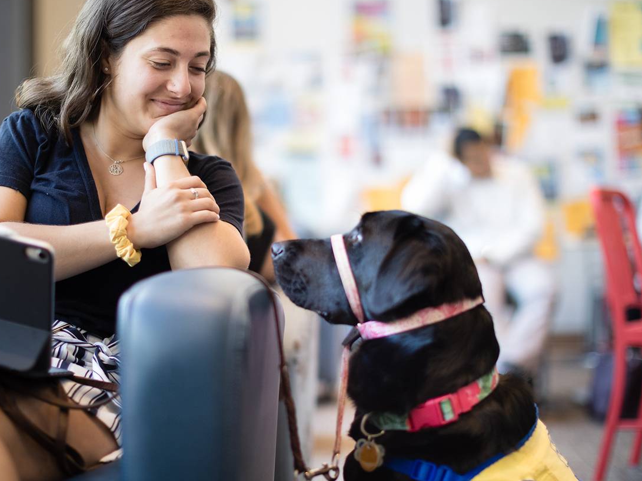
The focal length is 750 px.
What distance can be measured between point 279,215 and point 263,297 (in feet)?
4.26

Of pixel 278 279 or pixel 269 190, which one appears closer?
pixel 278 279

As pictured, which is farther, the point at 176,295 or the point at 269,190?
the point at 269,190

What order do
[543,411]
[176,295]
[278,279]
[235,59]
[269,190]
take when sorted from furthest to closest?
[235,59] > [543,411] > [269,190] > [278,279] > [176,295]

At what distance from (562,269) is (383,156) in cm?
145

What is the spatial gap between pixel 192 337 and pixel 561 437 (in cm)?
250

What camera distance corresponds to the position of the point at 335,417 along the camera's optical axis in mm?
3378

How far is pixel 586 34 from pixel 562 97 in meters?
0.44

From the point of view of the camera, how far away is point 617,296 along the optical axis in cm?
242

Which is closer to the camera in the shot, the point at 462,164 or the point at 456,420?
the point at 456,420

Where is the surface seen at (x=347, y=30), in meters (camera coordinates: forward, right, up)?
(5.20, 0.18, 1.44)

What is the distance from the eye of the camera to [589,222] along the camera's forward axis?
5.20 meters

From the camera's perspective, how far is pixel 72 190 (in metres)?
1.27

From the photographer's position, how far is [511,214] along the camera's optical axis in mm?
3643

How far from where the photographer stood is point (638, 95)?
5253 millimetres

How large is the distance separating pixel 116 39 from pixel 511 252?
257cm

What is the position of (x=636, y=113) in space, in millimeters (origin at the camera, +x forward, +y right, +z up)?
(5238, 2145, 862)

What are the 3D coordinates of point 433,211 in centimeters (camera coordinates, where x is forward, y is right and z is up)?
(365, 54, 14)

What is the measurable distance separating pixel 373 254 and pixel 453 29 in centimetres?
438

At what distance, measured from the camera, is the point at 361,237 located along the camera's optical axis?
3.93ft

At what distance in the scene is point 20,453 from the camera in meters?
0.96

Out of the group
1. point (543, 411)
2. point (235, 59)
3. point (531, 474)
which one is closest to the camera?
point (531, 474)

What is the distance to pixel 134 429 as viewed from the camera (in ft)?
2.84
